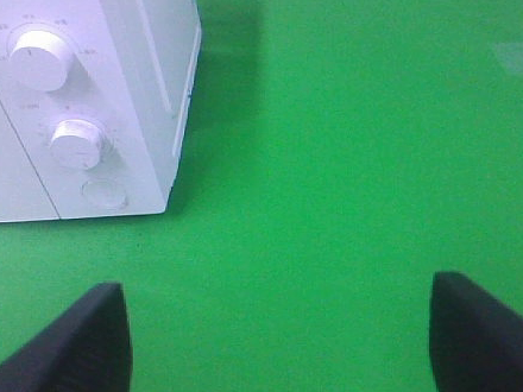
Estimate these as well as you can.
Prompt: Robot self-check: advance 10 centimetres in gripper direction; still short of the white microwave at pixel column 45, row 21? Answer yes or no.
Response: Yes.

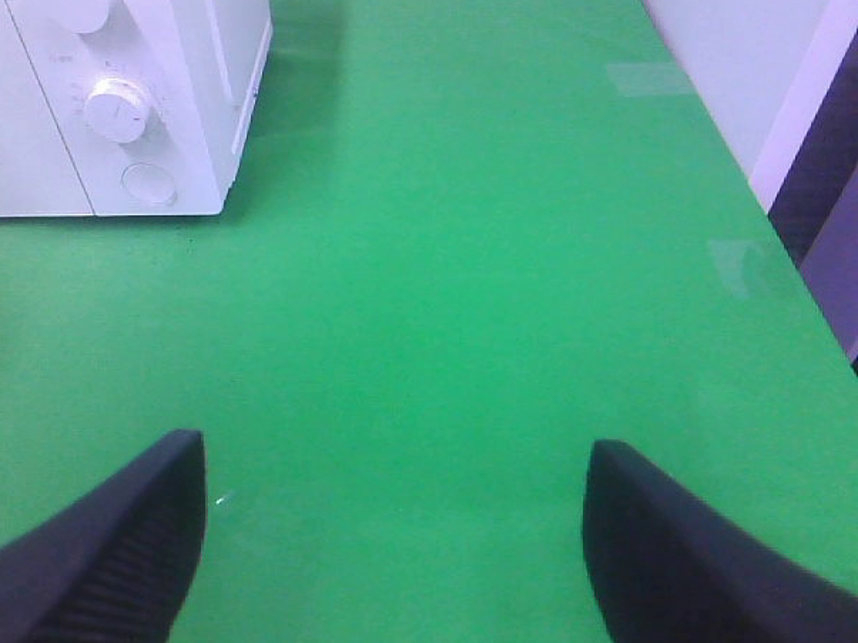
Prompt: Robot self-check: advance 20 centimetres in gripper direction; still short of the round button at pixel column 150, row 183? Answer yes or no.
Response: Yes.

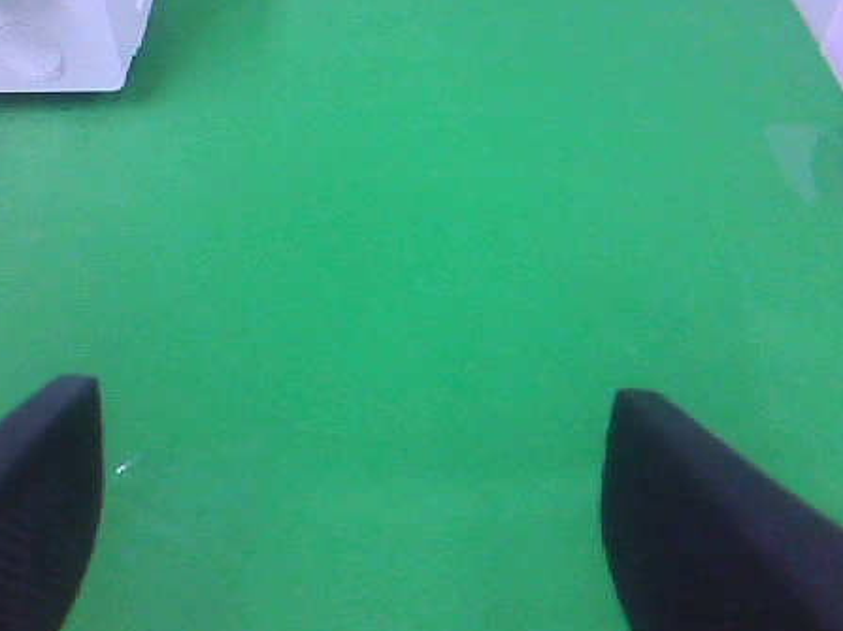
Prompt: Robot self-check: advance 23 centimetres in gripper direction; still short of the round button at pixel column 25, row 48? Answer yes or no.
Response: Yes.

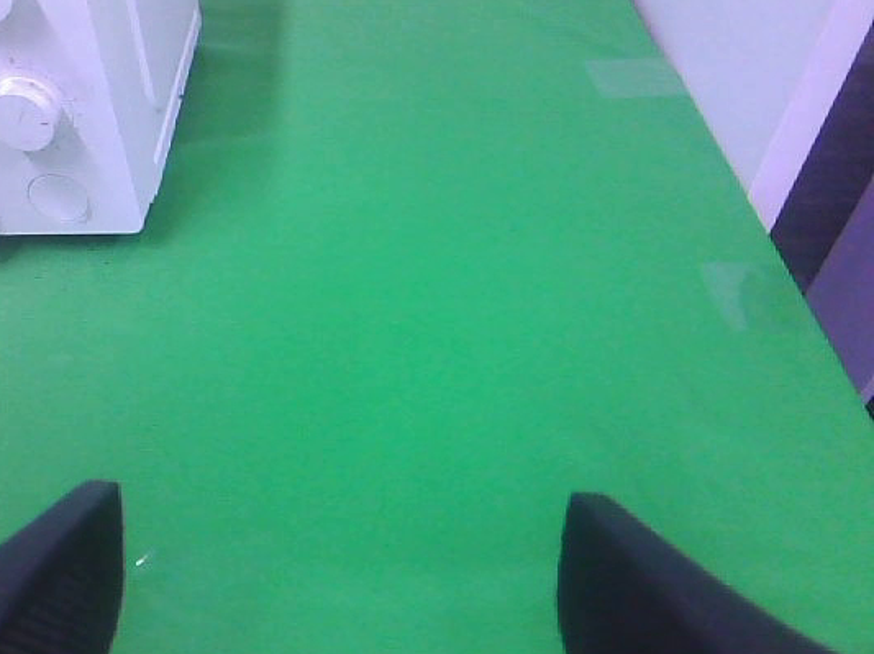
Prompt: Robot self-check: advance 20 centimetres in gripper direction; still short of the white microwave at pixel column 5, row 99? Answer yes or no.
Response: Yes.

